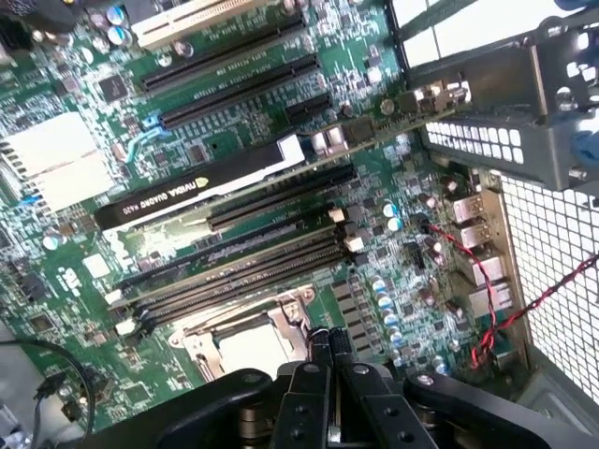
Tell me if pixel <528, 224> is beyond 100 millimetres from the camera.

yes

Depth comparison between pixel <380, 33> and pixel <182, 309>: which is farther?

pixel <182, 309>

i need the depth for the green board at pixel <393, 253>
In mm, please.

232 millimetres

